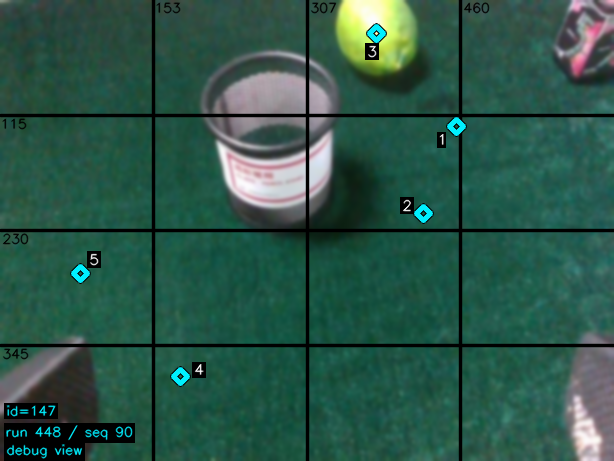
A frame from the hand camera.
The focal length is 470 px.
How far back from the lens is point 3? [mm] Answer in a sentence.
That's 422 mm.
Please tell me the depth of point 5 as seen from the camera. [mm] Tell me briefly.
Maybe 366 mm.
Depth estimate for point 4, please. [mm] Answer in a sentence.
It's roughly 321 mm from the lens.
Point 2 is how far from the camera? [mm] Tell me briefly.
Somewhere near 380 mm.
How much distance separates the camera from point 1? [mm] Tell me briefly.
Close to 427 mm.
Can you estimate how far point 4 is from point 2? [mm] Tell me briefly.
Around 217 mm.
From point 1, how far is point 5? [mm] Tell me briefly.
roughly 338 mm
